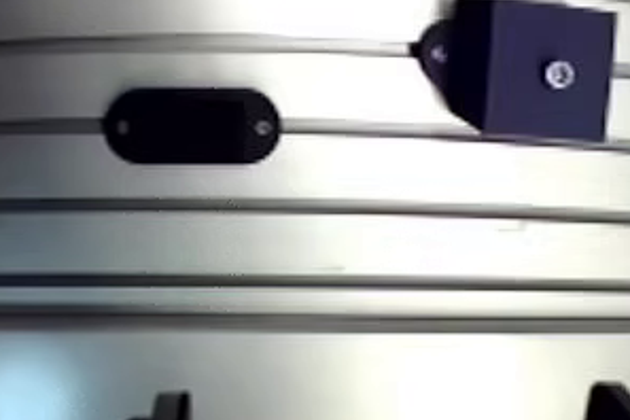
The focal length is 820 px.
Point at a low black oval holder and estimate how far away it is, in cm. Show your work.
Position in the image: (170, 126)
Opposite edges: (102, 127), (281, 127)
Span in the image = 281 − 102 = 179 px
Real span ≈ 10.5 cm
Distance from the camera = focal length × real span / span in the image = 820 × 10.5 / 179 = 48.1 cm
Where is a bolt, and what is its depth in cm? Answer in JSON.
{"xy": [556, 71], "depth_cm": 39.9}
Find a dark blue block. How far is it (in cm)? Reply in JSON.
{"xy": [512, 39], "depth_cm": 39.5}
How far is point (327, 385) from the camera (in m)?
0.543
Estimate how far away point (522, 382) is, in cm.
54.6
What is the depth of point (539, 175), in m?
0.497
